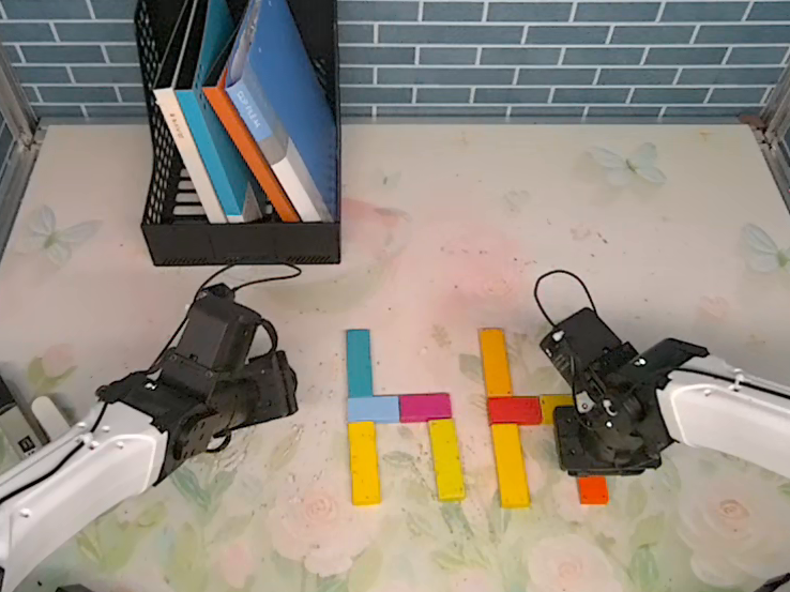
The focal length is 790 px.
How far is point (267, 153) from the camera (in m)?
0.916
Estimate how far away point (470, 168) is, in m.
1.188
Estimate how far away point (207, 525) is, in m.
0.852
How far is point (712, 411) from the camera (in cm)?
59.4
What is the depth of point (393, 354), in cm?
98.6
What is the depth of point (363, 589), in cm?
81.3
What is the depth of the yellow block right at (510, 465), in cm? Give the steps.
Edge pixels: (505, 422), (516, 508)
Actual size ~ 9.3 cm
Apparent size = sqrt((516 - 505)**2 + (508 - 422)**2) = 87 px
Distance = focal length * actual size / apparent size = 790 * 9.3 / 87 = 84.4 cm
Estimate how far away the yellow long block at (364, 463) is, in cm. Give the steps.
Edge pixels: (364, 421), (364, 505)
Actual size ~ 9.1 cm
Apparent size = 505 - 421 = 84 px
Distance = focal length * actual size / apparent size = 790 * 9.1 / 84 = 85.6 cm
